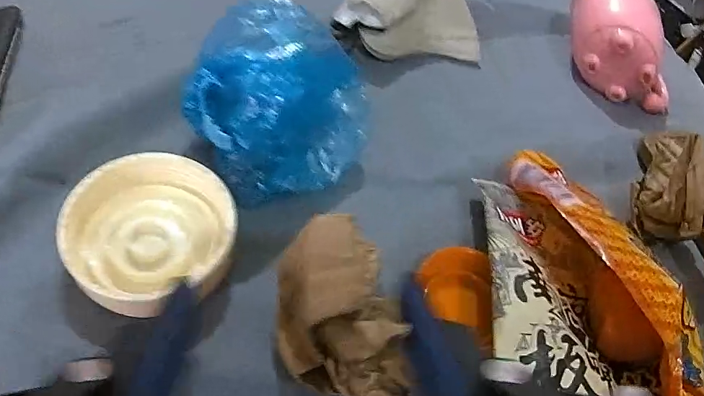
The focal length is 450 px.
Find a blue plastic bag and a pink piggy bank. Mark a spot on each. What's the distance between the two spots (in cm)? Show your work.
Blue plastic bag: at (273, 89), depth ≈ 15.3 cm
Pink piggy bank: at (617, 30), depth ≈ 21.8 cm
Offset across the image ≈ 22.2 cm
Depth offset = 21.8 − 15.3 = 6.5 cm
Distance = √(offset across the image² + depth offset²) = √(22.2² + 6.5²) = 23.1 cm
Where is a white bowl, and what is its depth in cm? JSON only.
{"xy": [148, 222], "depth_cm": 15.0}
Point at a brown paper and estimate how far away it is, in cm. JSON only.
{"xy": [337, 333], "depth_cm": 10.3}
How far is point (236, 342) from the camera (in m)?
0.131
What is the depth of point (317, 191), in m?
0.176
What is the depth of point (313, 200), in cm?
17.3
